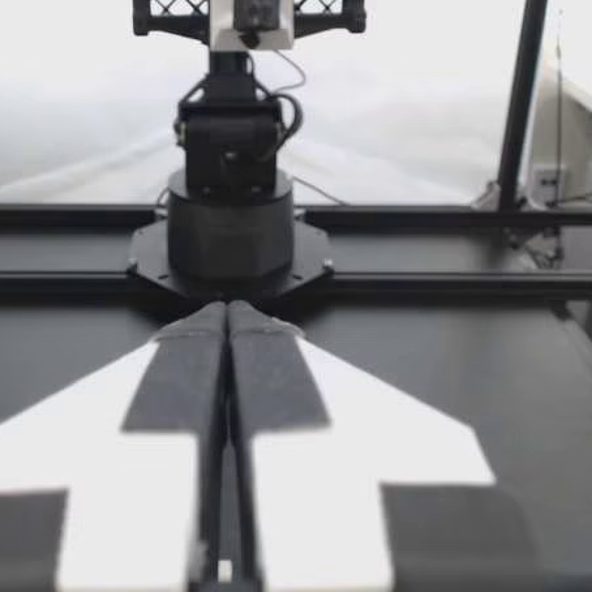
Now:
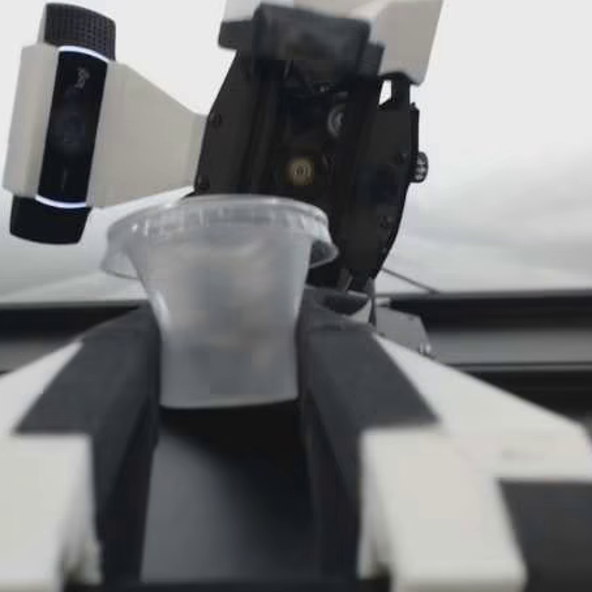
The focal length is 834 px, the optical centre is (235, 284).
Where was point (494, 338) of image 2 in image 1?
[380, 247]
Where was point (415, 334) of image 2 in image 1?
[321, 248]
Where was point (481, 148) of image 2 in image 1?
[384, 83]
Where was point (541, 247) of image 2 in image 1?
[424, 165]
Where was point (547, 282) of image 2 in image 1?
[425, 194]
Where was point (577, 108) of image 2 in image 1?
[458, 60]
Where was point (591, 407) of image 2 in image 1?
[437, 308]
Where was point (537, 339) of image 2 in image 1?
[410, 250]
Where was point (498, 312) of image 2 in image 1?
[385, 224]
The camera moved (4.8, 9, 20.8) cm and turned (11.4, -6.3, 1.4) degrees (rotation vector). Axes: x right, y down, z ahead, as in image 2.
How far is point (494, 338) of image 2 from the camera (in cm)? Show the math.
Same point in image 1: (380, 247)
Lens distortion: small
Without the rotation = (380, 247) rotated by (-11.4, 6.3, -1.4) degrees = (480, 411)
Shift in y = 411 − 338 = 73 px
Pixels from centre = 411 − 284 = 127 px
Depth = (focal length × move down − pixels from centre × move ahead) / shift = (834 × 9 − 127 × 20.8) / 73 = (7506 − 2641.6) / 73 = 4864.4 / 73 = 66.6 cm
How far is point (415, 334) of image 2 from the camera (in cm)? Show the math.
Same point in image 1: (321, 248)
Lens distortion: small
Without the rotation = (321, 248) rotated by (-11.4, 6.3, -1.4) degrees = (418, 413)
Shift in y = 413 − 334 = 79 px
Pixels from centre = 413 − 284 = 129 px
Depth = (focal length × move down − pixels from centre × move ahead) / shift = (834 × 9 − 129 × 20.8) / 79 = (7506 − 2683.2) / 79 = 4822.8 / 79 = 61.0 cm
